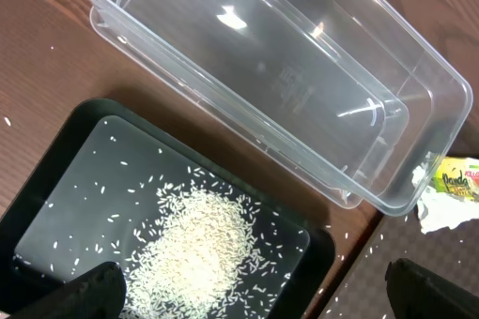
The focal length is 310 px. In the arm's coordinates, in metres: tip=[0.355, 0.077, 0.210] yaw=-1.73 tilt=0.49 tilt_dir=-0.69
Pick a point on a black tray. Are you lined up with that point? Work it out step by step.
Black tray: pixel (59, 211)
Going straight down, the gripper lands at: (195, 196)
Offset right in the image ≈ -0.121 m
Offset up in the image ≈ -0.011 m
Image right, in the arm's axes = (cos(yaw), sin(yaw)) = (cos(-1.73), sin(-1.73)) = (-0.159, -0.987)
Image up, in the arm's axes = (-sin(yaw), cos(yaw)) = (0.987, -0.159)
Move = offset right × image right + offset up × image up = -0.121 × (-0.159, -0.987) + (-0.011) × (0.987, -0.159) = (0.008, 0.121) m
Target = tip + move = (0.355, 0.077) + (0.008, 0.121) = (0.363, 0.198) m
Length of the move = √(0.008² + 0.121²) = 0.121 m
Lined up (within 0.02 m)? 0.121 ≥ 0.02, so no
